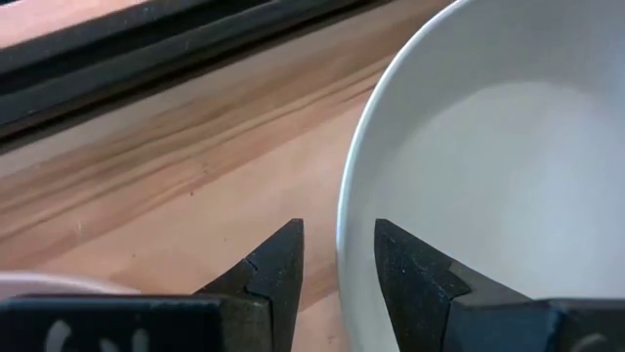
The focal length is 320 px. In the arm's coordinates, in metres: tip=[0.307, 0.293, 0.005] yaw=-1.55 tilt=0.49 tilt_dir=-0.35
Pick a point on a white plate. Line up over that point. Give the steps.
White plate: at (486, 157)
Spot straight below the gripper: (342, 233)
Gap right in the image ≈ 0.065 m
Gap up in the image ≈ 0.030 m
Image right, in the arm's axes = (cos(yaw), sin(yaw)) = (cos(-1.55), sin(-1.55)) = (0.021, -1.000)
Image up, in the arm's axes = (-sin(yaw), cos(yaw)) = (1.000, 0.021)
Move = gap right × image right + gap up × image up = 0.065 × (0.021, -1.000) + 0.030 × (1.000, 0.021) = (0.031, -0.064) m
New position = tip + move = (0.307, 0.293) + (0.031, -0.064) = (0.338, 0.229) m
Distance to move = √(0.031² + (-0.064)²) = 0.071 m
Already lined up (within 0.02 m)? 0.071 ≥ 0.02, so no
